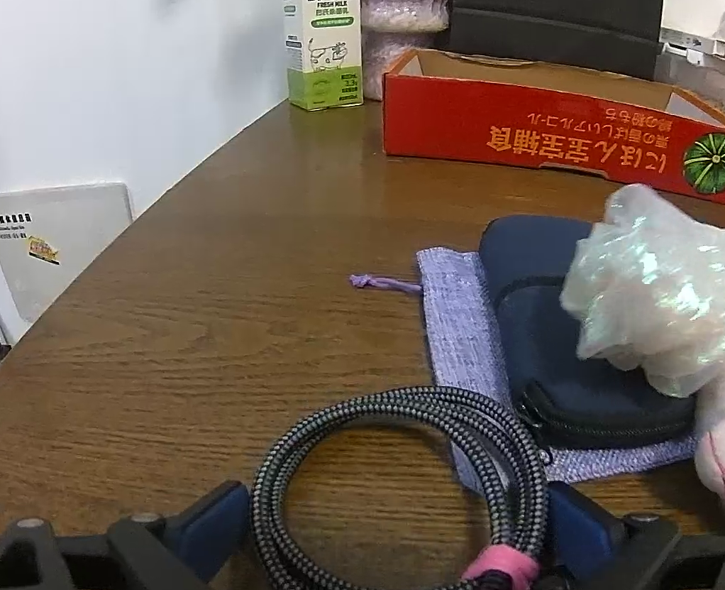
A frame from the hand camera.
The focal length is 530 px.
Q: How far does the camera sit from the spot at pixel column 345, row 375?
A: The spot at pixel column 345, row 375 sits about 204mm away.
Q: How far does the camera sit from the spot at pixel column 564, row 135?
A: The spot at pixel column 564, row 135 sits about 386mm away.
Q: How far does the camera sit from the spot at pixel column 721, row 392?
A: The spot at pixel column 721, row 392 sits about 138mm away.
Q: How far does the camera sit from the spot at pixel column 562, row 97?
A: The spot at pixel column 562, row 97 sits about 369mm away.
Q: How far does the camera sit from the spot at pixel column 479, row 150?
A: The spot at pixel column 479, row 150 sits about 410mm away.
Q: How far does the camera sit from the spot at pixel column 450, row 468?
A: The spot at pixel column 450, row 468 sits about 162mm away.
